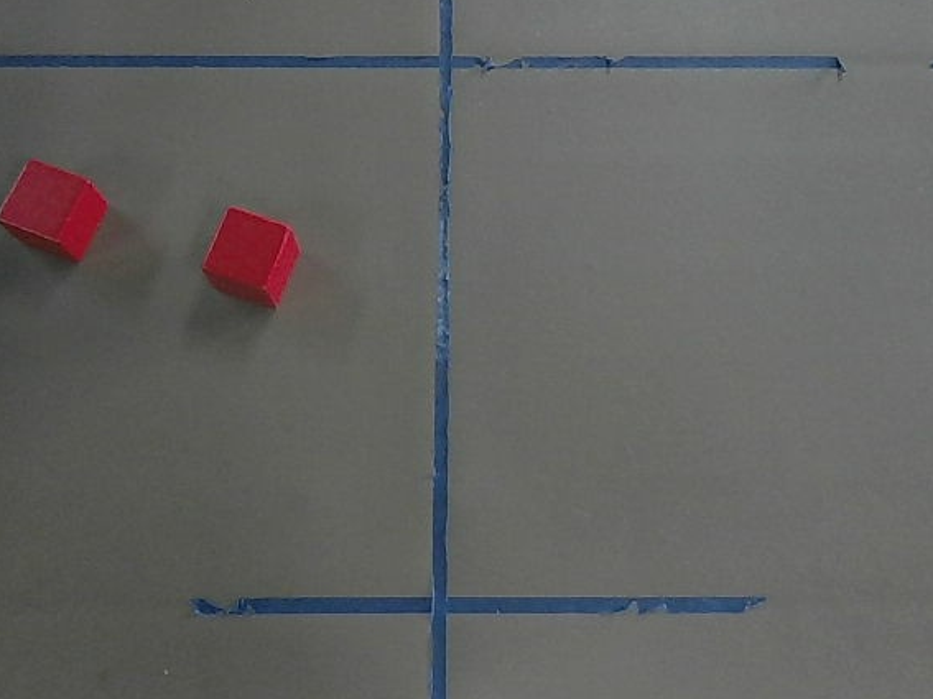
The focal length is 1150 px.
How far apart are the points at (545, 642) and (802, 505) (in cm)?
19.8
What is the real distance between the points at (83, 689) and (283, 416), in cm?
21.1
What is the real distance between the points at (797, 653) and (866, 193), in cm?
33.2
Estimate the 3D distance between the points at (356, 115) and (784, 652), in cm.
48.1
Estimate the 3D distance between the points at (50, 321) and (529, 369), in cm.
34.3
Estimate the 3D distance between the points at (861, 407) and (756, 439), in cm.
7.9
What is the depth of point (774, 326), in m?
0.824
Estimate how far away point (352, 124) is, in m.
0.881
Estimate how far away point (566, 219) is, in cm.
85.4
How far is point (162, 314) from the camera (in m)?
0.827
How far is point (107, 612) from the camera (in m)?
0.753
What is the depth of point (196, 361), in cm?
81.7
